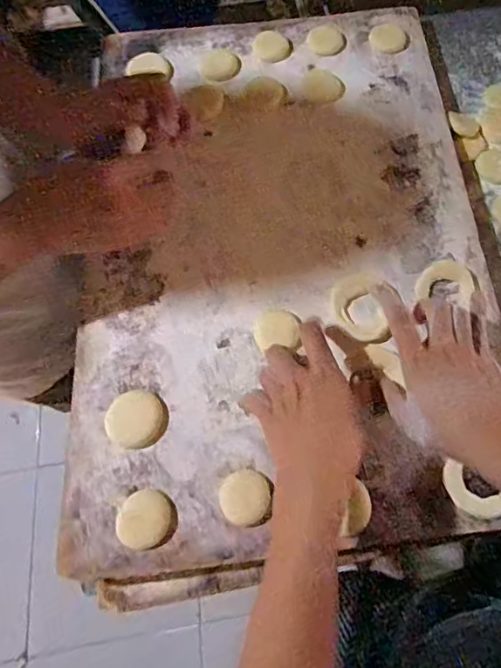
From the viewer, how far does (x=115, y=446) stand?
50.8cm

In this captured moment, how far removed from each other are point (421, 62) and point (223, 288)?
0.38m

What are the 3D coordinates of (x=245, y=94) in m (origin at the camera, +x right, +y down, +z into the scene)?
(-0.007, -0.294, 0.584)

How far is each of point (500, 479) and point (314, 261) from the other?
0.26 m

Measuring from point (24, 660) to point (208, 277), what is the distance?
1.30m

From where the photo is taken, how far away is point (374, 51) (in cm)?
57.8

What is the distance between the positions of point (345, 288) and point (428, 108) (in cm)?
25.4

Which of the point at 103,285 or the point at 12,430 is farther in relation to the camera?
the point at 12,430

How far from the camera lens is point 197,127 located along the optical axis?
1.888ft

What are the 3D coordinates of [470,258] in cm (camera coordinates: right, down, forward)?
(23.2, -8.0, 50.7)

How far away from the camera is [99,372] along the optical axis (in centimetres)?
53.1

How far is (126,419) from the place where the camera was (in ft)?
1.68

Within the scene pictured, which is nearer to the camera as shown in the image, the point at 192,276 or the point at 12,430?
the point at 192,276

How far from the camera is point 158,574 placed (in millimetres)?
493

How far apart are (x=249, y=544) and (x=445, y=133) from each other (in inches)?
18.51

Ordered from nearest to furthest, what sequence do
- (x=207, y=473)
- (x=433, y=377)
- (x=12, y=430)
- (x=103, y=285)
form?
1. (x=433, y=377)
2. (x=207, y=473)
3. (x=103, y=285)
4. (x=12, y=430)

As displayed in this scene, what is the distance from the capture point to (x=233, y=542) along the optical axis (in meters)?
0.48

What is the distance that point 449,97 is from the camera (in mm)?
595

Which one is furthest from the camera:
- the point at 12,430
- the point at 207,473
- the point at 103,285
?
the point at 12,430

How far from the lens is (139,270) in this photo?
546mm

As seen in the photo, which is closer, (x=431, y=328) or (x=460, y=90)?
(x=431, y=328)

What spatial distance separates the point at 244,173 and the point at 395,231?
184mm

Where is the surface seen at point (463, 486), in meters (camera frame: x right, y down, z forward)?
(0.188, 0.129, 0.460)
